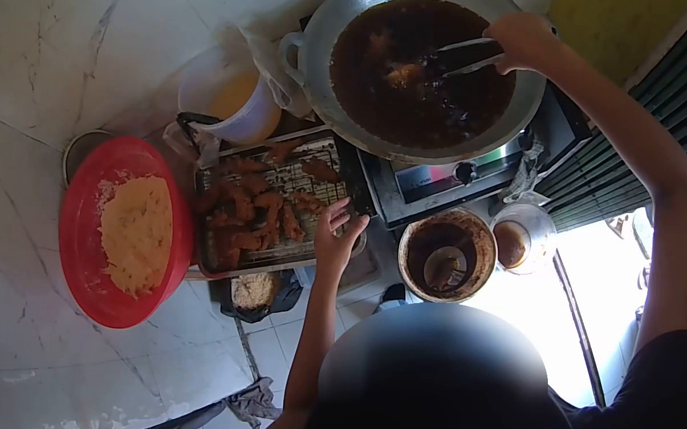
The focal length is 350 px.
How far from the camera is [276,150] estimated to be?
0.77 meters

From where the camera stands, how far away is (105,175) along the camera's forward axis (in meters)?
0.78

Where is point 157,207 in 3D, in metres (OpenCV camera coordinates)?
(-0.491, -0.005, 0.837)

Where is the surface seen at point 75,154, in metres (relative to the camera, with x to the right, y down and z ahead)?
(-0.762, -0.139, 0.768)

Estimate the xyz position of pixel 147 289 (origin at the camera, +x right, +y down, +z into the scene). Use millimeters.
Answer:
(-491, 203, 771)

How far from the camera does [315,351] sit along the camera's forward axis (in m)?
0.46

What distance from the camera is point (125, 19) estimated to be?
19.68 inches

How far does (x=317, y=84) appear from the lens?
568 millimetres

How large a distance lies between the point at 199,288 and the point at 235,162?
789 millimetres

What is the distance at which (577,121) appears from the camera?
0.49 m

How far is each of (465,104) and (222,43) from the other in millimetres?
525

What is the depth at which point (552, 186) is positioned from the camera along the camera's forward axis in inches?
41.24

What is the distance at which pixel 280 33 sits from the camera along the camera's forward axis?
2.267 ft

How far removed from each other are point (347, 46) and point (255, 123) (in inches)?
10.27

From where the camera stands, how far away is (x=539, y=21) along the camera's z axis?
1.043 ft

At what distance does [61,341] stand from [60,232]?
0.29 metres

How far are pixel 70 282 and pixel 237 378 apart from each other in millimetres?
835
